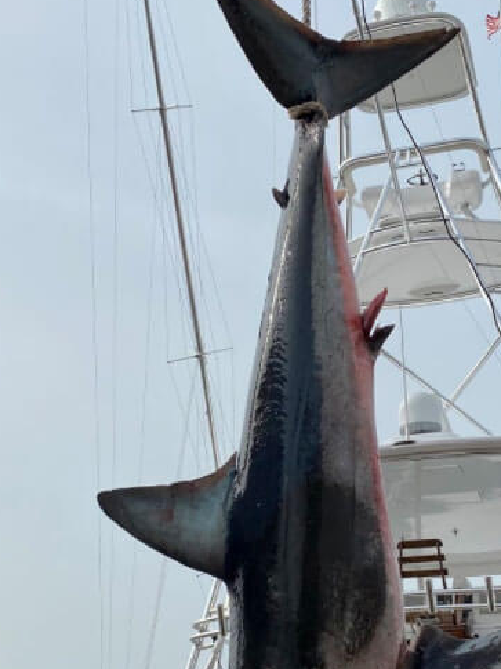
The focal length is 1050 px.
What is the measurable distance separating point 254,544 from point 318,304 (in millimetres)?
434

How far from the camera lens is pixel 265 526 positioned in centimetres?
141

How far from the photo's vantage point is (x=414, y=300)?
9.25 m

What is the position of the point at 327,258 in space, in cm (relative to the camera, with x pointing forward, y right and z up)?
(172, 13, 12)

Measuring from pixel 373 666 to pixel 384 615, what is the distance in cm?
7

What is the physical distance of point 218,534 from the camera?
1.48m

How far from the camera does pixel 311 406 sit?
4.99 ft

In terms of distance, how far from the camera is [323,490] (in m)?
1.43

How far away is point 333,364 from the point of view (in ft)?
5.18

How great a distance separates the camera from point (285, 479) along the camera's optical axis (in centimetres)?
145

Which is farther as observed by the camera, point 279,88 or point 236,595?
point 279,88

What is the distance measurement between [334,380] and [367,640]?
16.4 inches

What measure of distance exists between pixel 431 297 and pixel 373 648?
8.05 meters

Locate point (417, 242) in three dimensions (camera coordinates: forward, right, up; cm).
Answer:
(794, 125, 68)

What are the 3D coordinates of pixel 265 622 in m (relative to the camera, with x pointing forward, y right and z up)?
(1.32, 0.02, -0.37)

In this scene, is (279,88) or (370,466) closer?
(370,466)

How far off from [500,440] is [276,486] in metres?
6.05

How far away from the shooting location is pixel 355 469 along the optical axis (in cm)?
146

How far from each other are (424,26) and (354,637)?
7298 millimetres

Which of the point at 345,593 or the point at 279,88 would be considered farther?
the point at 279,88

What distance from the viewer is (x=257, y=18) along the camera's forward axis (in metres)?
1.75
